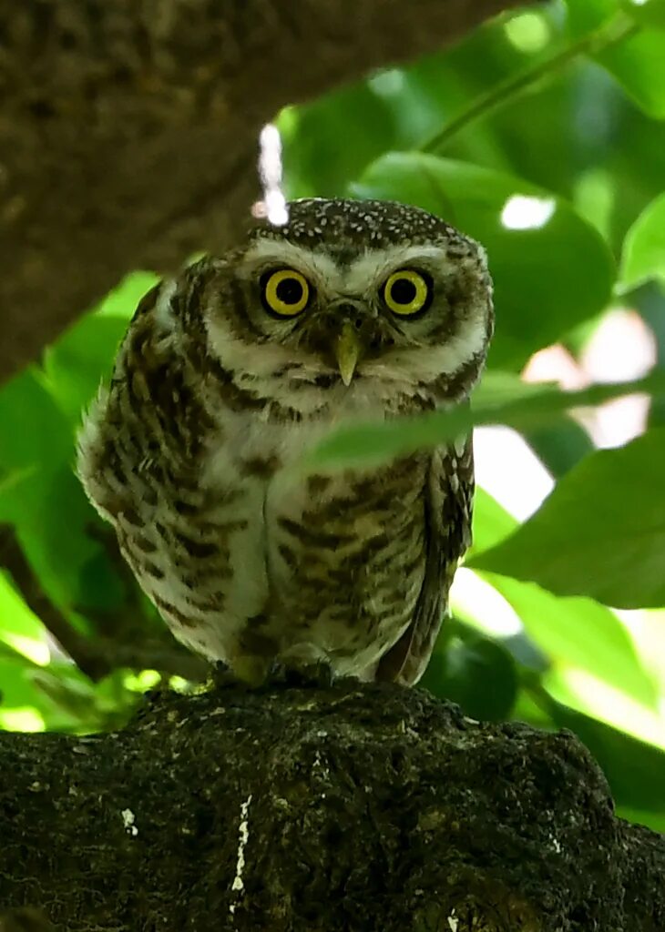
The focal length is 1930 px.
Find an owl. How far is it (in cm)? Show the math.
Position in the image: (260, 426)
Edge pixels: (245, 680), (350, 202)
Apparent span = √((350 - 245)² + (680 - 202)²) = 489 px
True span ≈ 17.1 cm
Depth = focal length × true span / apparent span = 1930 × 17.1 / 489 = 67.5 cm
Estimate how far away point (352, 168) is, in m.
0.69
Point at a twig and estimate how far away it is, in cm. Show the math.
Position in the image: (532, 78)
Edge pixels: (418, 147), (632, 21)
Apparent span = √((632 - 418)² + (147 - 21)²) = 248 px
True span ≈ 8.4 cm
Depth = focal length × true span / apparent span = 1930 × 8.4 / 248 = 65.4 cm
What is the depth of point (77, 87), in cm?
33.6
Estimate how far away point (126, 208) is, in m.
0.34
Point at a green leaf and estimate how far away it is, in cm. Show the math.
Position in the image: (509, 245)
Edge pixels: (388, 154), (591, 316)
Apparent span = √((591 - 388)² + (316 - 154)²) = 260 px
True span ≈ 8.9 cm
Depth = focal length × true span / apparent span = 1930 × 8.9 / 260 = 66.1 cm
